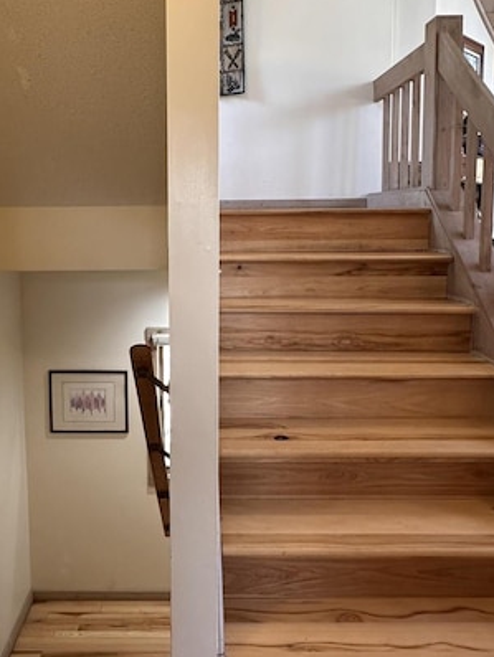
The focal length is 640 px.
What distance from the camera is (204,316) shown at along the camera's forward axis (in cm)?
137

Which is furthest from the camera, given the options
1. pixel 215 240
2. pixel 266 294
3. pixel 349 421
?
pixel 266 294

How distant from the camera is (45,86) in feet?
6.89

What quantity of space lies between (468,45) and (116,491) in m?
3.54

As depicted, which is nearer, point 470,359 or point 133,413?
point 470,359

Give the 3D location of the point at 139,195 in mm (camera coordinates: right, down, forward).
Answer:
(-479, -595, 2733)

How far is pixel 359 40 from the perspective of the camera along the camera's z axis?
3.96 m

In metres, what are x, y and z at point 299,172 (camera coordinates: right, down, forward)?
(0.33, -1.04, 4.13)

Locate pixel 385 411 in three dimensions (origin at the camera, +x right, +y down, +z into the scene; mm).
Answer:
(445, 261, 2186)

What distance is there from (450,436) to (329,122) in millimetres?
2601

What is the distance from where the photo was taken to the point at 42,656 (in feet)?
12.0

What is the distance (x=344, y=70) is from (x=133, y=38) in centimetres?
237

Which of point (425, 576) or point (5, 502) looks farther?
point (5, 502)

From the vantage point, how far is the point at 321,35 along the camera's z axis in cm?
394

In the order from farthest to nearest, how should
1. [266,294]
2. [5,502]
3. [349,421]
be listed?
[5,502], [266,294], [349,421]

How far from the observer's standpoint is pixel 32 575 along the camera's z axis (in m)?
4.21

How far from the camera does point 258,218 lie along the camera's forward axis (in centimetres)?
292

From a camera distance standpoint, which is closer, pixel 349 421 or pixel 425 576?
pixel 425 576

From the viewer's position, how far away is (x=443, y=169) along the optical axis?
2.97 m

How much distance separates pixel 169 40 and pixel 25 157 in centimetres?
137

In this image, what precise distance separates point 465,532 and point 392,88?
8.65ft

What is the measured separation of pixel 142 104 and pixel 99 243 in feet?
2.54

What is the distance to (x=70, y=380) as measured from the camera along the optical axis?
4.02 metres
